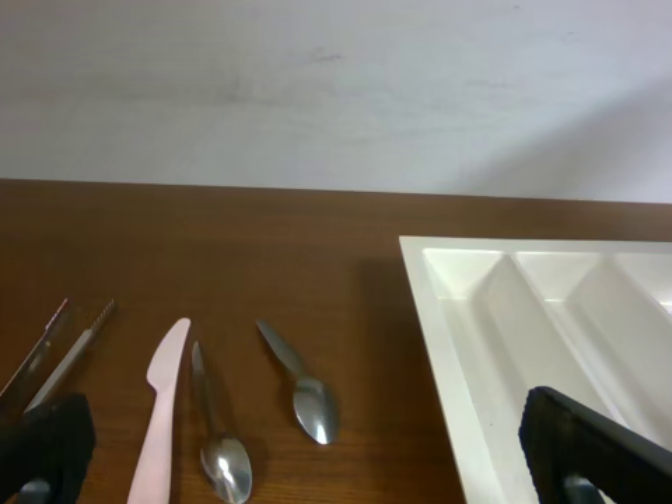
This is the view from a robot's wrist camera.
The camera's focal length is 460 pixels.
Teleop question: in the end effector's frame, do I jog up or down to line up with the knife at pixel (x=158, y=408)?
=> down
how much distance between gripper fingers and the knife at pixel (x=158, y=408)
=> about 9.4 inches
